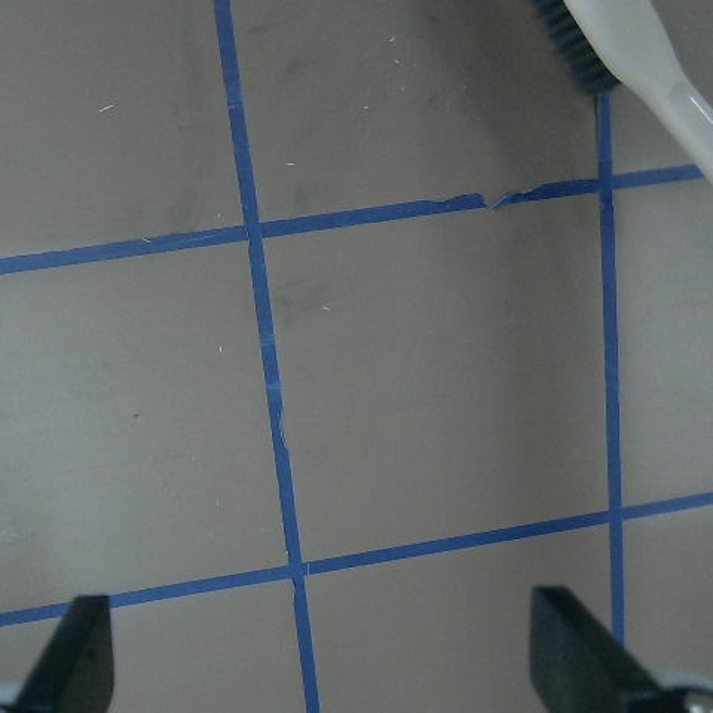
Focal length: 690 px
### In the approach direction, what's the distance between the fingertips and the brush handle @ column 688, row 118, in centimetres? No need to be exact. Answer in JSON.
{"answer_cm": 25}

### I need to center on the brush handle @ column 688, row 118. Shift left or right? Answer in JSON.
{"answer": "right"}

